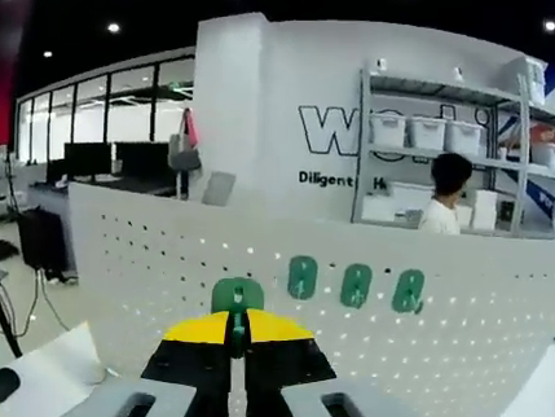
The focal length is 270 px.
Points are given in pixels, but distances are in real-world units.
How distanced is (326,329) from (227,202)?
2.357 metres

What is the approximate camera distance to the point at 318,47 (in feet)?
7.790

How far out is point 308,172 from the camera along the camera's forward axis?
8.693 ft

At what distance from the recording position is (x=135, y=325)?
1.085 ft

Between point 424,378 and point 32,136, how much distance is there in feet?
21.750

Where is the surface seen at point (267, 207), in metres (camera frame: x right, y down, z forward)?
(-0.105, -0.006, 2.814)

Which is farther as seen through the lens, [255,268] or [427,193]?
[427,193]

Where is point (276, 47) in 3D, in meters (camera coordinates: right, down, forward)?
(0.033, -1.648, 2.472)

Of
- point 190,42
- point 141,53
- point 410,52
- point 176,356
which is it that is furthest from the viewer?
point 141,53

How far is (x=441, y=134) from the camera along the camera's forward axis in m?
1.769

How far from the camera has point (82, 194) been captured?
311mm

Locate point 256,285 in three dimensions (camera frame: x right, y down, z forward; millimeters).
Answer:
(-9, 38, 130)

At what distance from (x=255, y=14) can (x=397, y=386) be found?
2.901 meters

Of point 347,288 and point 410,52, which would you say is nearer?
point 347,288

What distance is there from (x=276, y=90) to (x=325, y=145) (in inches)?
29.34

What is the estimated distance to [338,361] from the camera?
259mm

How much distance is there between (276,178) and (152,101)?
2235 millimetres

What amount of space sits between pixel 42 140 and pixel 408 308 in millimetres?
6230

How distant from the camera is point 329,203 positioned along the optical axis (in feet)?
8.718

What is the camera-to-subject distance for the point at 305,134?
8.479ft

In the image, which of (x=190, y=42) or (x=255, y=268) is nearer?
(x=255, y=268)

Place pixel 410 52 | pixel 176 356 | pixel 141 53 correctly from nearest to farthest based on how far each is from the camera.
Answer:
pixel 176 356 → pixel 410 52 → pixel 141 53

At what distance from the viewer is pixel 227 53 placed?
2349 mm
